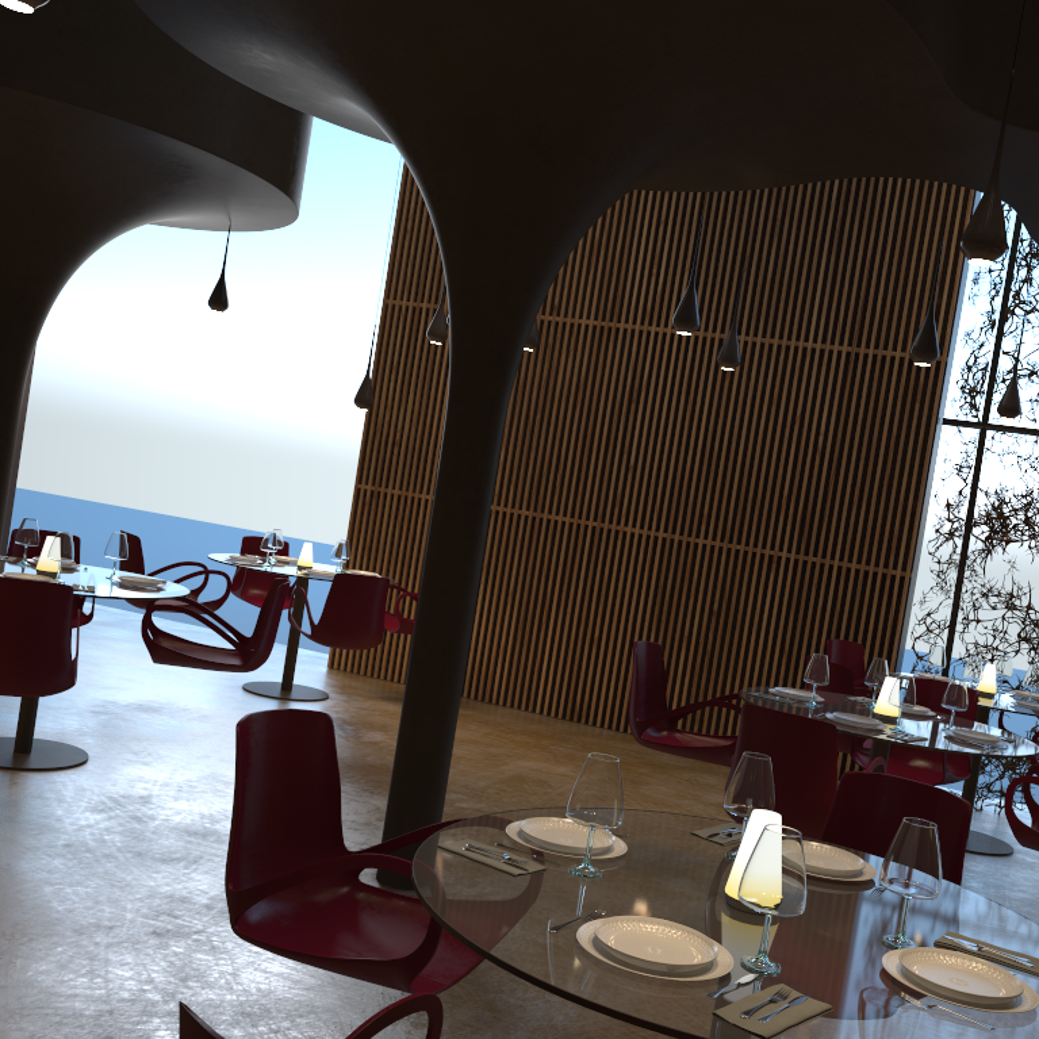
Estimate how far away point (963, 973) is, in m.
2.594
